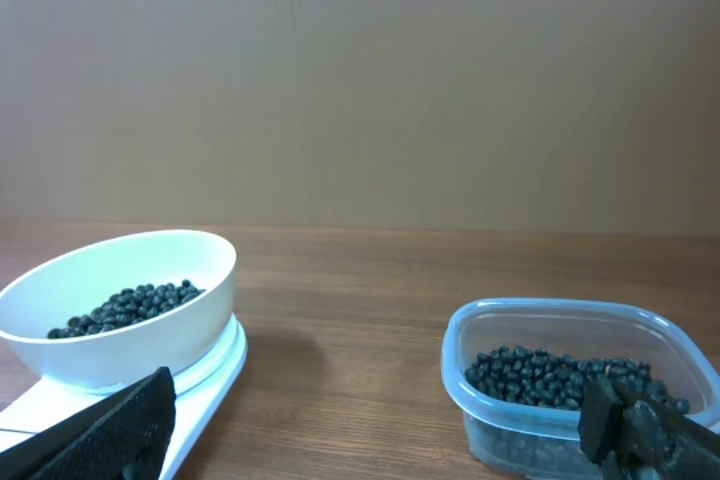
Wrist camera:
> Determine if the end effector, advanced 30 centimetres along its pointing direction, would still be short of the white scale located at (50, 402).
no
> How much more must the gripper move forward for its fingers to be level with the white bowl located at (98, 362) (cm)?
14.2 centimetres
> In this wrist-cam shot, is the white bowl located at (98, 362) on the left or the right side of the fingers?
left
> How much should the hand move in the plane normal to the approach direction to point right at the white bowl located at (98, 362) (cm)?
18.3 centimetres left, 11.3 centimetres down
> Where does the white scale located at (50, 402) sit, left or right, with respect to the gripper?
left
